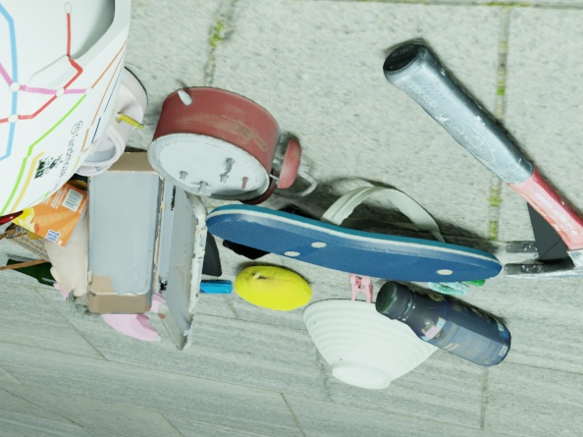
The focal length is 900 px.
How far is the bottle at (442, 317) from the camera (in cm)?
100.6
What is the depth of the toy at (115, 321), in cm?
116.3
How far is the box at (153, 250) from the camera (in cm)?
92.5
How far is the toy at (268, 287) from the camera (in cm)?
107.5
